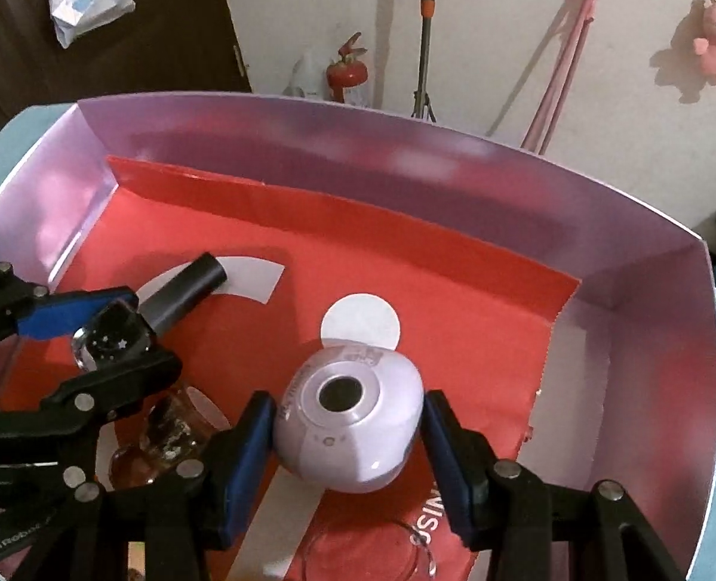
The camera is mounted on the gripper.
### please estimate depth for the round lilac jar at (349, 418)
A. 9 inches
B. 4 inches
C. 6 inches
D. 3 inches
B.

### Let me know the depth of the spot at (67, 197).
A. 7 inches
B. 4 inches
A.

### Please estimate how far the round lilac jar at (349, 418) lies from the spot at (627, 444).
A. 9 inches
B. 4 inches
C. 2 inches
B.

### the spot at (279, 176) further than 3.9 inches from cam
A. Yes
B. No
A.

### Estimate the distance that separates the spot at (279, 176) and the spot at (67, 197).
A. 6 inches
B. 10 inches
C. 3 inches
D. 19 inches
A.

